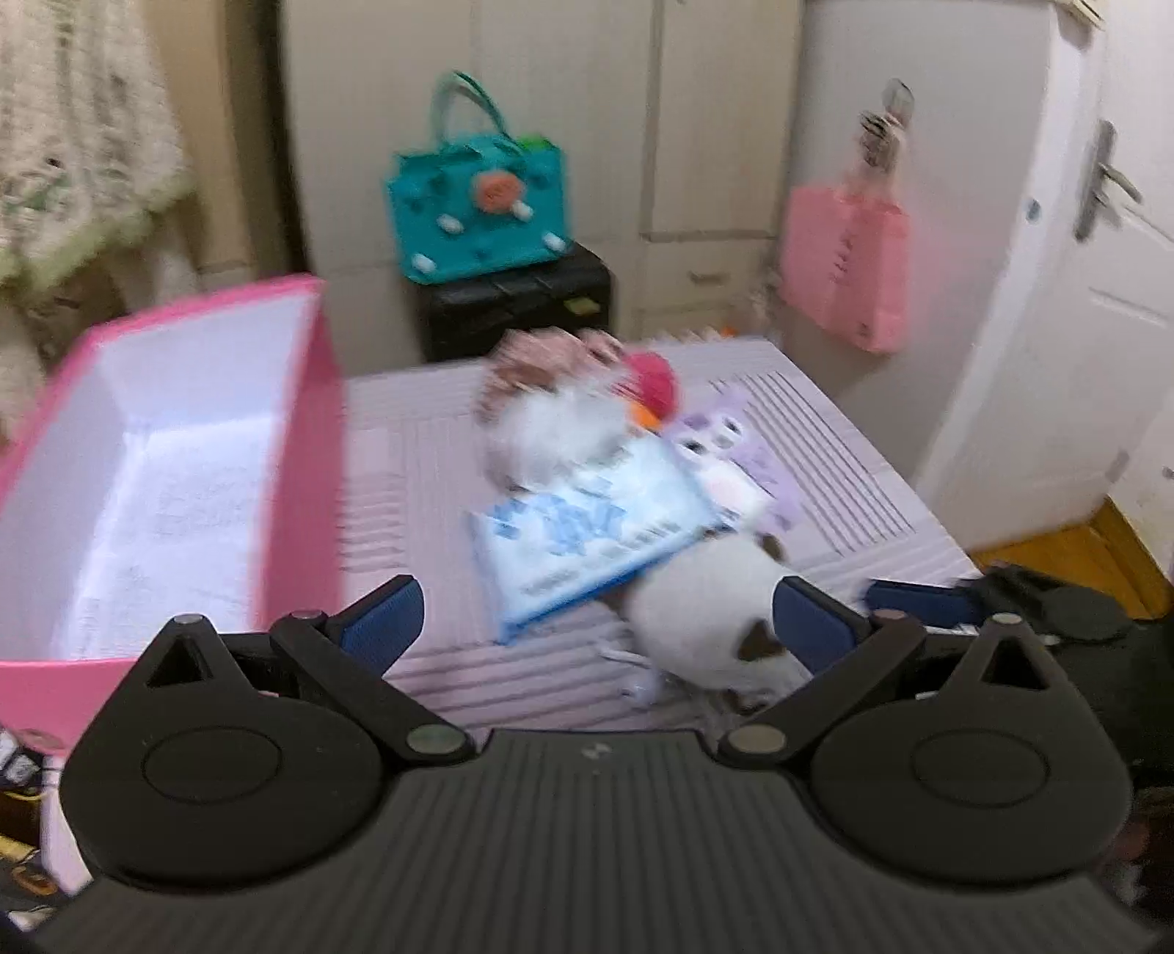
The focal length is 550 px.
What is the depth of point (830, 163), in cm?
95.1
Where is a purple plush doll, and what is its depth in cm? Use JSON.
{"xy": [715, 432], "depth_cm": 33.0}
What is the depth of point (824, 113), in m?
0.927
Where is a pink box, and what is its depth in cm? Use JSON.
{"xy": [173, 475], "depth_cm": 31.5}
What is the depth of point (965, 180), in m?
0.628
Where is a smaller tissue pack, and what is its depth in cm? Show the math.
Position in the image: (552, 548)
Endpoints: (490, 579), (688, 472)
Size in the image = sqrt((688 - 490)**2 + (579 - 472)**2) = 225 px
Actual size ~ 11.7 cm
Distance from the camera = focal length * actual size / size in the image = 550 * 11.7 / 225 = 28.6 cm
